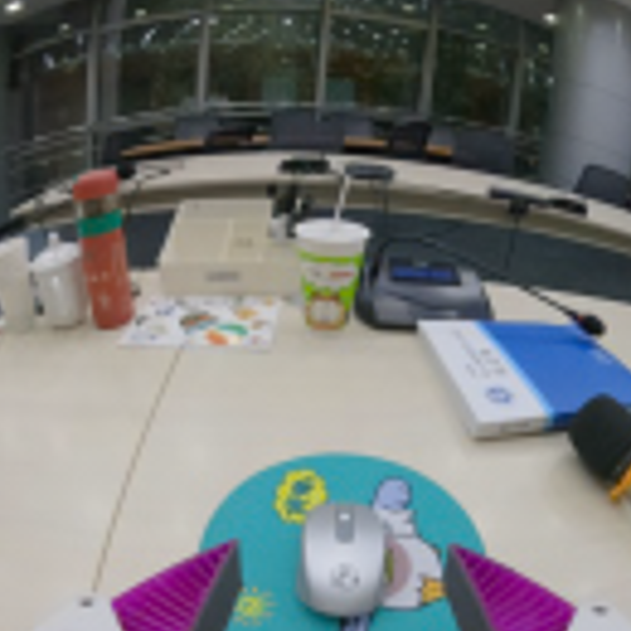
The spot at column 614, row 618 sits 2.7 inches from the camera.
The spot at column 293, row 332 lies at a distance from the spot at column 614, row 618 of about 20.2 inches.
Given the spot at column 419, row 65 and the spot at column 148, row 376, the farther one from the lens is the spot at column 419, row 65.
